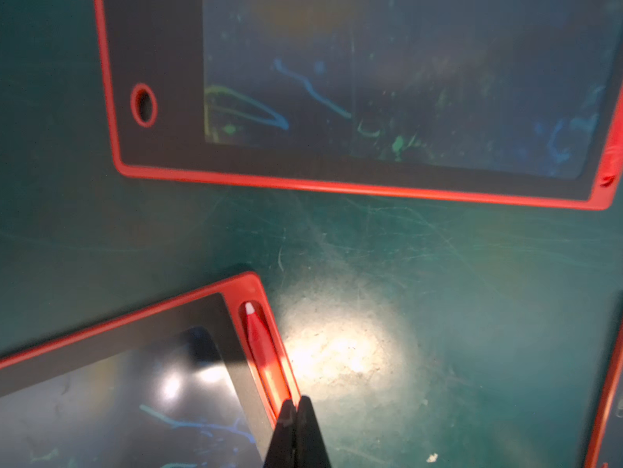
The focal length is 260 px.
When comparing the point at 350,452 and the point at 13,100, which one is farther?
the point at 350,452

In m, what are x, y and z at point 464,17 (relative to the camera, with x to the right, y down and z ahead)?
(0.056, -0.074, 0.106)

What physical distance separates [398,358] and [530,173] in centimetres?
10.0

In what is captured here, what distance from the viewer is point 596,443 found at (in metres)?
0.178

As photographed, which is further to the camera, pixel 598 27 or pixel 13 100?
pixel 598 27

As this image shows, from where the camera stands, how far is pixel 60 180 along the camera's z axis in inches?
3.22

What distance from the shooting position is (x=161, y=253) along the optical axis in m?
0.093

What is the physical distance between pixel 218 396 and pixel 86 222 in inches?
3.15

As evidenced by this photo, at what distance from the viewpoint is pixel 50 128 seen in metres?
0.079

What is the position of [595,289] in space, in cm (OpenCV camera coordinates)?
(15.9, 3.0, 15.4)

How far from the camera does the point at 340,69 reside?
9.7 cm

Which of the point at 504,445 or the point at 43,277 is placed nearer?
the point at 43,277

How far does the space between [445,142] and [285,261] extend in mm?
79

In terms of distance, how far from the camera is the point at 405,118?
0.106m

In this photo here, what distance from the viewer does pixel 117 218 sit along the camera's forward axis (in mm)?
88

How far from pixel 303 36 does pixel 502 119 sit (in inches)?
3.46

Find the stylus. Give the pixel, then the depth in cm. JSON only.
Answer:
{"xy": [261, 344], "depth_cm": 10.5}

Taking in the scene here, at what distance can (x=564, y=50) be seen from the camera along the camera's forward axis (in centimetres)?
11.9
